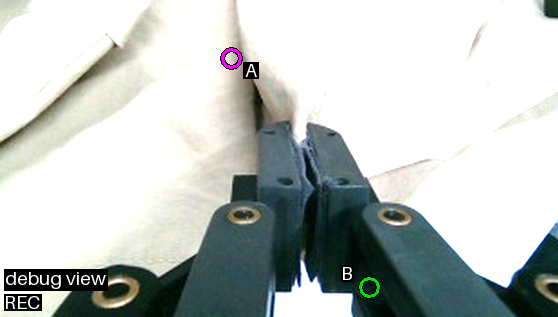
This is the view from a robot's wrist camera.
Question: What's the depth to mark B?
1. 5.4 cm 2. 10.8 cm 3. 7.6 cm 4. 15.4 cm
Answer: 3.

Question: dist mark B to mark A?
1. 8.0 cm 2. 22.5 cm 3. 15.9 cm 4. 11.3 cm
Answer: 4.

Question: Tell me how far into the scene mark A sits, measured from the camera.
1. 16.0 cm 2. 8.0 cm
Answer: 1.

